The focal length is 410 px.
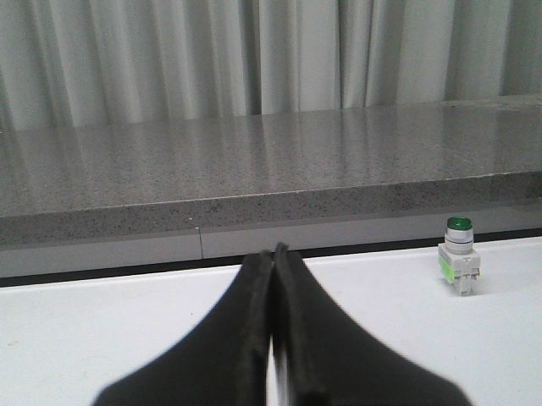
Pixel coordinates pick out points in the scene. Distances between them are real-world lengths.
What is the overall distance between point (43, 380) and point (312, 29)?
95.2 cm

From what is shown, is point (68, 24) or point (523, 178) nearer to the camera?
point (523, 178)

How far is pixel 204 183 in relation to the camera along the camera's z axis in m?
0.57

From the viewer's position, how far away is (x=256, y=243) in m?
0.55

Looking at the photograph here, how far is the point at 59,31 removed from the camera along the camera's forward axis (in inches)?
40.25

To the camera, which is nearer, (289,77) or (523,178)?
(523,178)

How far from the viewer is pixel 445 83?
3.862ft

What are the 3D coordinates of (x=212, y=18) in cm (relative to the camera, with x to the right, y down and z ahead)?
(-15.4, -42.9, 107.9)

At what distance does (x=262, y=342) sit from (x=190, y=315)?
389mm

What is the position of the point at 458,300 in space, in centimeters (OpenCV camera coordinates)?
(19.8, 12.4, 44.3)

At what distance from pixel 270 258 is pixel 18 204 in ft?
1.74

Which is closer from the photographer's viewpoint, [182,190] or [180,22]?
[182,190]

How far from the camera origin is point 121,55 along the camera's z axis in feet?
3.48

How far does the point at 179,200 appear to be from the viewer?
1.681 feet

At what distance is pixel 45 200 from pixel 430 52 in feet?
3.34

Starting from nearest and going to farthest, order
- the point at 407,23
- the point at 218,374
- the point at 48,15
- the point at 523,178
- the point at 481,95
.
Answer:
the point at 218,374
the point at 523,178
the point at 48,15
the point at 407,23
the point at 481,95

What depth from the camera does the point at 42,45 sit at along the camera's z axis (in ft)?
3.49

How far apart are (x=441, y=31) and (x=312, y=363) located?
1.22m

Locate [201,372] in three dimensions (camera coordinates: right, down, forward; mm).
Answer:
(-11, 29, 65)

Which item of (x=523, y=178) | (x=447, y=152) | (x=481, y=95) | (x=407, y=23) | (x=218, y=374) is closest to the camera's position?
(x=218, y=374)

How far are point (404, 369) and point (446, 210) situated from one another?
51.7 cm

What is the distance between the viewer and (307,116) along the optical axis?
1.05 meters

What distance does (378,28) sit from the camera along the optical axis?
1.08 m
